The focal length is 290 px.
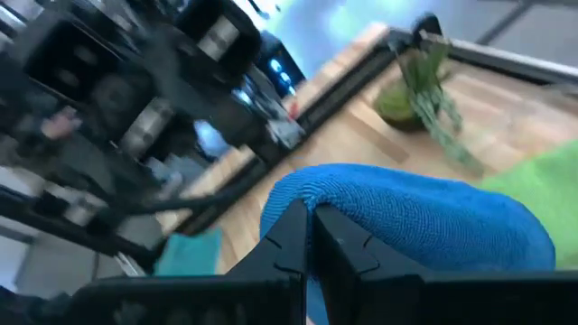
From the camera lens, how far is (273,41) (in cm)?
200.0

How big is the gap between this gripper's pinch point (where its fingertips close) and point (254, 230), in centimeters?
48.4

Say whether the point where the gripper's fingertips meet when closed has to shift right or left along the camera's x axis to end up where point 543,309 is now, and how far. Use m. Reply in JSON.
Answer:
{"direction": "right", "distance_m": 0.021}

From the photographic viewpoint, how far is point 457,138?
0.434 meters

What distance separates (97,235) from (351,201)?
620mm

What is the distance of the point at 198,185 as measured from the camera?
78.3cm

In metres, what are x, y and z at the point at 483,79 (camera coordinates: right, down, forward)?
(0.314, -0.129, 0.465)

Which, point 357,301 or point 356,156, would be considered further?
point 356,156

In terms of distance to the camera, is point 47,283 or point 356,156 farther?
point 47,283

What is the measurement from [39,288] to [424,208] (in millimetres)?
4197

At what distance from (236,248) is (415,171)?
1.167 ft

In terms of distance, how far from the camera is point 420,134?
0.476 meters

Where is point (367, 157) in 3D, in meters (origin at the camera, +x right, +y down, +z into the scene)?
(0.140, -0.006, 0.515)

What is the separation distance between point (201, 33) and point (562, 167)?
0.353m

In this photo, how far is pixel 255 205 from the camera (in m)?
0.612

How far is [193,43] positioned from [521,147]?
1.360 ft

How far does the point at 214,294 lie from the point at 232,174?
0.661 m

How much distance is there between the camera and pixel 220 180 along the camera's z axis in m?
0.734

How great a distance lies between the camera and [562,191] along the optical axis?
0.914ft

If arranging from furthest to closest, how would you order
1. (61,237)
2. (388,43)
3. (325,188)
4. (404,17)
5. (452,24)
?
(404,17) → (452,24) → (388,43) → (61,237) → (325,188)

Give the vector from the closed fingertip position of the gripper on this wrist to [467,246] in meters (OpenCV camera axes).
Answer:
(0.059, 0.014, 0.003)

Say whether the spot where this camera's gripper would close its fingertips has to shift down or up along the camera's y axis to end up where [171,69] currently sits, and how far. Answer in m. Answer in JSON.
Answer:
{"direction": "up", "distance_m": 0.074}

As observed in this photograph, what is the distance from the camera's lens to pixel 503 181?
0.307m

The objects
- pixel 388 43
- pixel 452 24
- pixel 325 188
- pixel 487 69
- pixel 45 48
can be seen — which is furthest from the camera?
pixel 452 24

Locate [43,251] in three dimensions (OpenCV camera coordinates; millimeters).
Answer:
(-3041, 1135, 3631)

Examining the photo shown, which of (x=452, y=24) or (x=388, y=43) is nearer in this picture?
(x=388, y=43)

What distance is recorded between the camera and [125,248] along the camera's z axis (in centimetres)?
60.2
